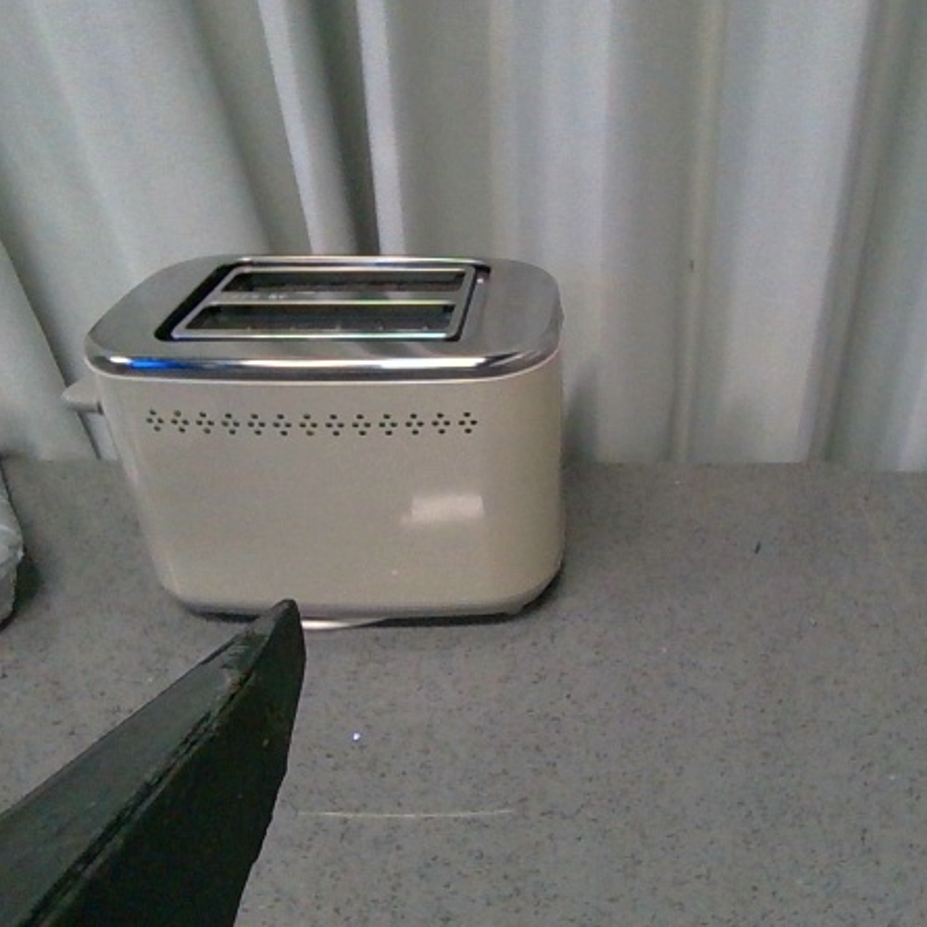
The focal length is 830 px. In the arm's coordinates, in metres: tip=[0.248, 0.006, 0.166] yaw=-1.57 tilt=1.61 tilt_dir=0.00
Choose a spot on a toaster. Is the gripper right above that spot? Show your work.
Toaster: pixel (340, 451)
Where the gripper would land: below the picture
Offset right in the picture ≈ -0.124 m
Offset up in the picture ≈ 0.293 m
Picture right, in the arm's axes = (cos(yaw), sin(yaw)) = (cos(-1.57), sin(-1.57)) = (0.001, -1.000)
Picture up, in the arm's axes = (-sin(yaw), cos(yaw)) = (1.000, 0.001)
Move = offset right · picture right + offset up · picture up = -0.124 · (0.001, -1.000) + 0.293 · (1.000, 0.001) = (0.293, 0.124) m
Target = tip + move = (0.248, 0.006) + (0.293, 0.124) = (0.541, 0.130) m
Length of the move = √(0.293² + 0.124²) = 0.318 m
Lined up (within 0.02 m)? 0.318 ≥ 0.02, so no
